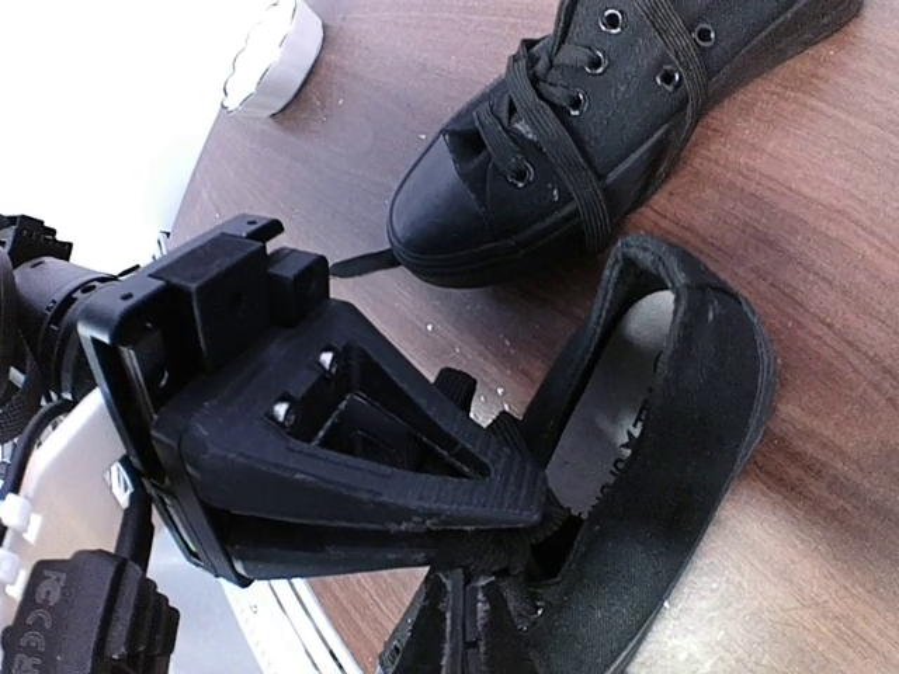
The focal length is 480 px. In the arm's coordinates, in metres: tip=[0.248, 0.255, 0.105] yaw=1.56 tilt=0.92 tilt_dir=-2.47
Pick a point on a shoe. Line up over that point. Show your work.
Shoe: pixel (644, 421)
Going straight down, the gripper lands at: (559, 553)
Gap right in the picture ≈ 0.030 m
Gap up in the picture ≈ 0.035 m
Picture right, in the arm's axes = (cos(yaw), sin(yaw)) = (cos(1.56), sin(1.56)) = (0.011, 1.000)
Picture up, in the arm's axes = (-sin(yaw), cos(yaw)) = (-1.000, 0.011)
Move = gap right × picture right + gap up × picture up = 0.030 × (0.011, 1.000) + 0.035 × (-1.000, 0.011) = (-0.035, 0.030) m
Target = tip + move = (0.248, 0.255) + (-0.035, 0.030) = (0.213, 0.285) m
Length of the move = √((-0.035)² + 0.030²) = 0.046 m
Lined up before moving (within 0.02 m)? 0.046 ≥ 0.02, so no
